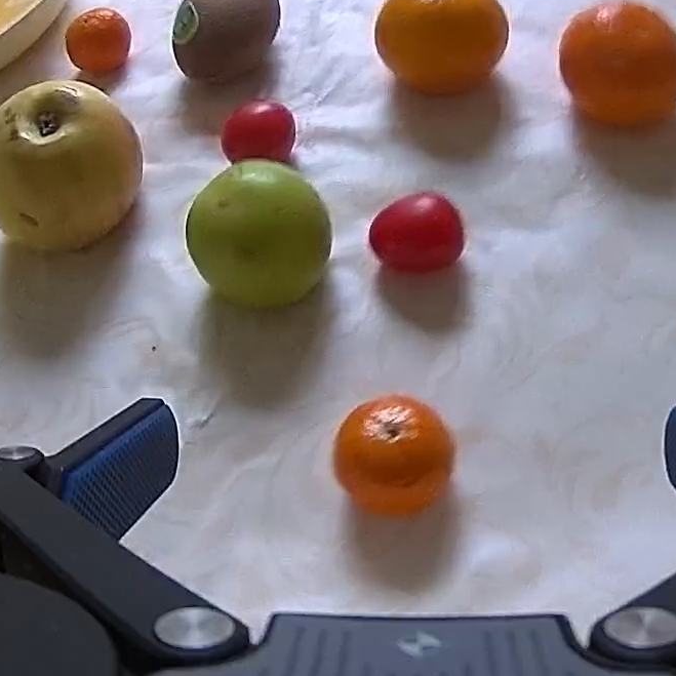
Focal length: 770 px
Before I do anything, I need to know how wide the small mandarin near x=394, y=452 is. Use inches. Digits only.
1.4
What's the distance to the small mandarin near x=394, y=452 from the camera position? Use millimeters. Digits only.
209
